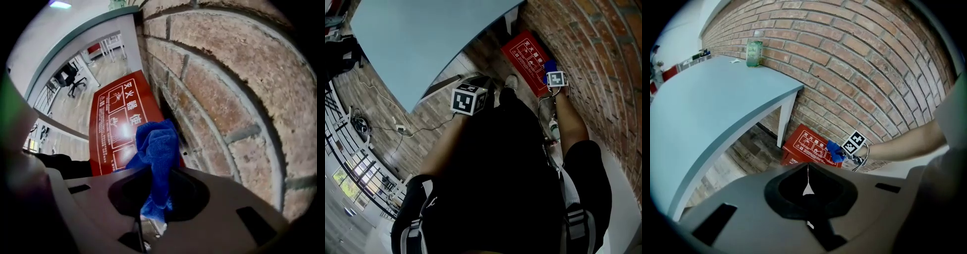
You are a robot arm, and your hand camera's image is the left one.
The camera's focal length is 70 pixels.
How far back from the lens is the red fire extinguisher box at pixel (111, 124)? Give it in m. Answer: ~0.151 metres
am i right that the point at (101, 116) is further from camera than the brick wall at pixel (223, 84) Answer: Yes
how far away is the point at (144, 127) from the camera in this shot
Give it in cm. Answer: ~12.2 centimetres
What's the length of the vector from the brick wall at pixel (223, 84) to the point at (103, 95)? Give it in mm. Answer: ~284 millimetres
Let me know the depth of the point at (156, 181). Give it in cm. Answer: ~8.2 centimetres
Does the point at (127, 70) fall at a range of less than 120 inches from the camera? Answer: Yes
